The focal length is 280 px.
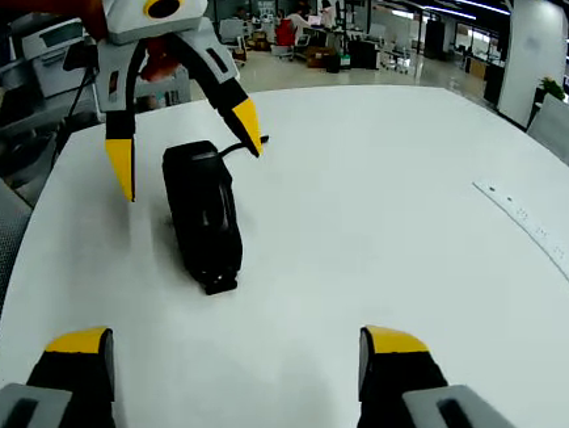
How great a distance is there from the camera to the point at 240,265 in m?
0.199

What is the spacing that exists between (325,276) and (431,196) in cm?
18.7

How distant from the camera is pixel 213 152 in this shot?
0.178 m

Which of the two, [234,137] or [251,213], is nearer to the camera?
[251,213]

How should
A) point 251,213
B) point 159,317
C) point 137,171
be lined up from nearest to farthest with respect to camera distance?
point 159,317 → point 251,213 → point 137,171

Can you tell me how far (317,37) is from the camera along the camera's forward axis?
3882 millimetres

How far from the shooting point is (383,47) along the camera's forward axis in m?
4.534

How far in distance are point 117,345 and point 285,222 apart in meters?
0.176

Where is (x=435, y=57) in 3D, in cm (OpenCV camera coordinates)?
(351.4, -331.6, 473.8)

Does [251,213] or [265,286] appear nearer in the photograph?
[265,286]

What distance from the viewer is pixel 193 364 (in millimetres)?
150

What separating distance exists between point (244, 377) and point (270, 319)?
45mm

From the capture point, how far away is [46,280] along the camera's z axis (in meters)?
0.174

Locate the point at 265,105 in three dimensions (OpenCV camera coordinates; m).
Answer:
(-0.032, -0.207, 0.503)

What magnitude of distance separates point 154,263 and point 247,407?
0.137m

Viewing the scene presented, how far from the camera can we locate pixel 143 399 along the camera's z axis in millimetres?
125

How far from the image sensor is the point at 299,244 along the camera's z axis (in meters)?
0.237

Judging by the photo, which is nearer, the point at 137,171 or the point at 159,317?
the point at 159,317

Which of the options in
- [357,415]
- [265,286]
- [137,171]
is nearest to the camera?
[357,415]

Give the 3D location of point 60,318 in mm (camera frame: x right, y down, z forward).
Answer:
(-169, 86, 152)

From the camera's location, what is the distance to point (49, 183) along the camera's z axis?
28.7 centimetres

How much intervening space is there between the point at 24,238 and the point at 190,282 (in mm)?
216

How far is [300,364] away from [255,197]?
0.570 feet
